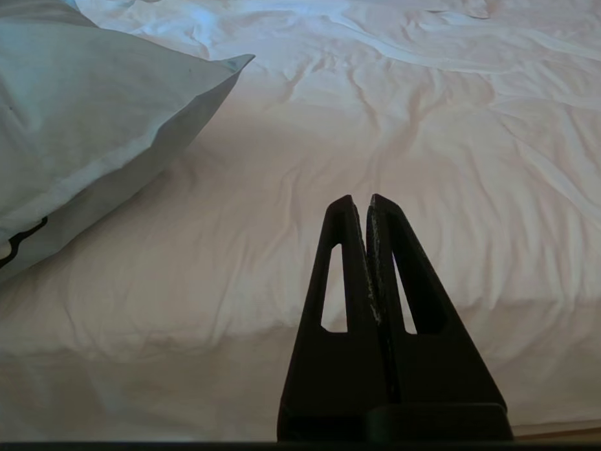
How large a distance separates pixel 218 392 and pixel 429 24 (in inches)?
29.66

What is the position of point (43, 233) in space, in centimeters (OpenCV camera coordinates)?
(-19.6, 0.6, 33.5)

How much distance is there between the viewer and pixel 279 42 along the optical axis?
29.88 inches

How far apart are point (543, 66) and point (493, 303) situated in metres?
0.479

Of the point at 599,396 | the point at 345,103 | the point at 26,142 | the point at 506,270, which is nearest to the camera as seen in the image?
the point at 26,142

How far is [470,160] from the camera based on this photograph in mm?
460

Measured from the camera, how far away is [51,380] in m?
0.392

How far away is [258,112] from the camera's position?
1.881 feet

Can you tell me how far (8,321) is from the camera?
37.6 centimetres

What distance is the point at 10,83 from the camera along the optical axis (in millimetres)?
331

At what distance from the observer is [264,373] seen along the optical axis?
39.0cm

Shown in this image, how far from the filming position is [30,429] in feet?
1.422

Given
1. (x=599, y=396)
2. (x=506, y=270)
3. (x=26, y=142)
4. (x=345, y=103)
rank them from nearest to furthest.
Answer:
(x=26, y=142)
(x=506, y=270)
(x=599, y=396)
(x=345, y=103)

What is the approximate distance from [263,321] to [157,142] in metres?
0.173

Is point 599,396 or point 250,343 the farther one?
point 599,396

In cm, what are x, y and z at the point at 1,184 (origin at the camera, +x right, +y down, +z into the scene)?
(-21.0, -2.9, 31.1)

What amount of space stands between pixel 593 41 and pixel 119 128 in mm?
797

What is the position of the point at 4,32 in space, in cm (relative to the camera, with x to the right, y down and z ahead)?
(-24.2, -15.9, 36.3)

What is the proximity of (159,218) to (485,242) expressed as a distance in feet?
1.042

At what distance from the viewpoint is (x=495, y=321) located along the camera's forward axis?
363 millimetres

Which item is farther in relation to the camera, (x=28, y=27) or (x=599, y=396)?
(x=599, y=396)

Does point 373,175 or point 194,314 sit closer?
point 194,314

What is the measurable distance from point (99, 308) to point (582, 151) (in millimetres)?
539
